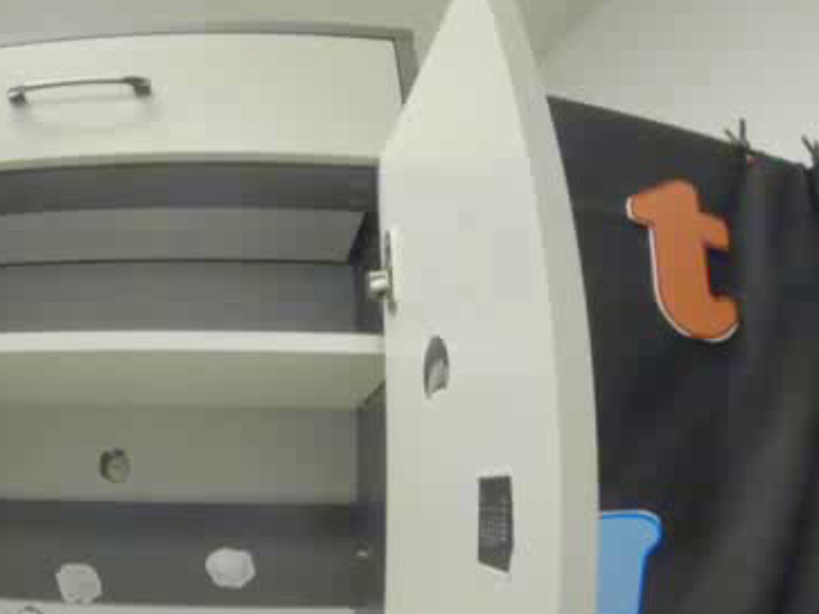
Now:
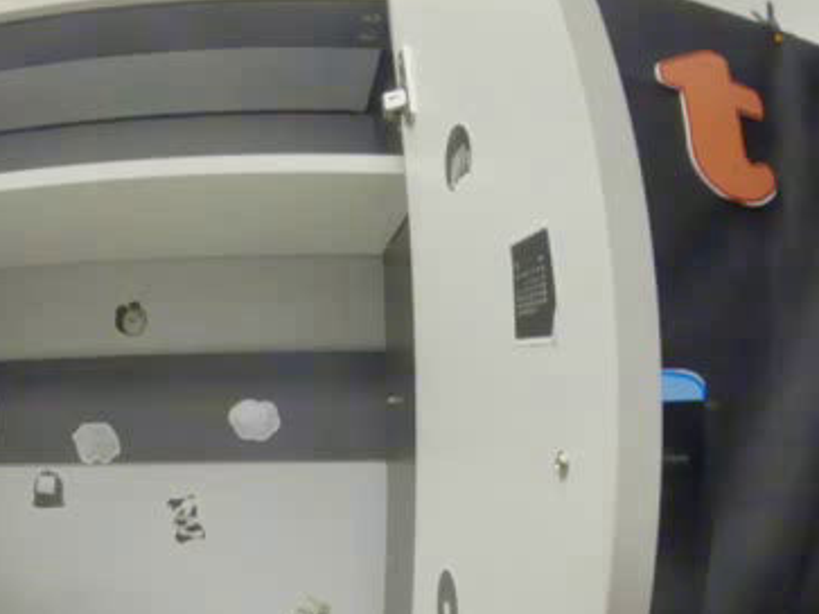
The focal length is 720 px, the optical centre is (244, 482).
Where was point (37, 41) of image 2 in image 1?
[40, 191]
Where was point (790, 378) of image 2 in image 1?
[745, 506]
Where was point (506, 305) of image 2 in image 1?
[472, 533]
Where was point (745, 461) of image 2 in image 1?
[698, 591]
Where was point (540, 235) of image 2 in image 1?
[503, 478]
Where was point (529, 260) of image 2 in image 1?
[493, 497]
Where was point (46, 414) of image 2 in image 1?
[30, 551]
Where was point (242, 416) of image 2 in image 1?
[219, 564]
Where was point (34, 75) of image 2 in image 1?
[34, 220]
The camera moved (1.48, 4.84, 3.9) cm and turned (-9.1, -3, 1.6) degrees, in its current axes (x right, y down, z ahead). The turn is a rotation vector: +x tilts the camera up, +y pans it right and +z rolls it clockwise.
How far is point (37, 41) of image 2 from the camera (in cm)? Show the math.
Same point in image 1: (40, 191)
Lens distortion: too large to triangulate
Depth ≈ 46.9 cm
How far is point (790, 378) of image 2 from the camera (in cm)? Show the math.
Same point in image 1: (745, 506)
Lens distortion: too large to triangulate
Depth ≈ 79.2 cm
